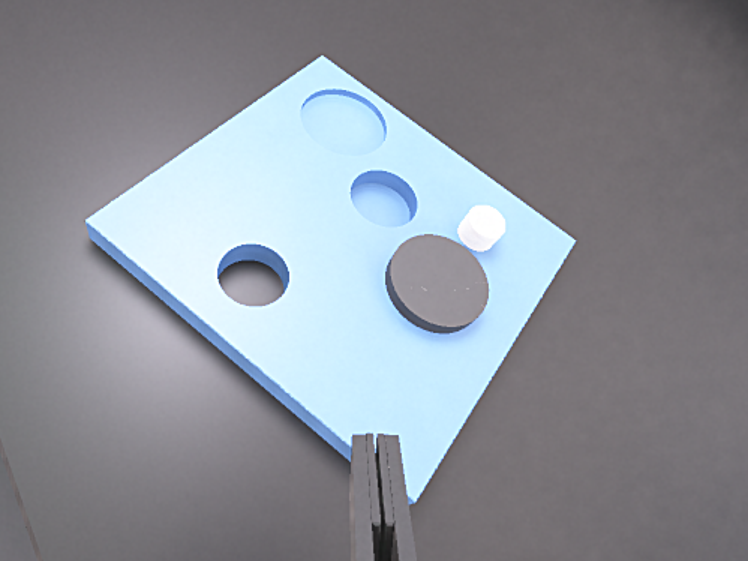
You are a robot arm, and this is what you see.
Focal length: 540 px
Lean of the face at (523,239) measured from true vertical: 90 degrees
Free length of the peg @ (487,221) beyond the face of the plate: 1.4 centimeters
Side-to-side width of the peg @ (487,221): 2.1 centimeters
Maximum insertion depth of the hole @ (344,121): 0.4 centimeters
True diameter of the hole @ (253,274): 3.4 centimeters
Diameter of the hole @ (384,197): 3.9 centimeters
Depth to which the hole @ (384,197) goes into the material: 1.2 centimeters
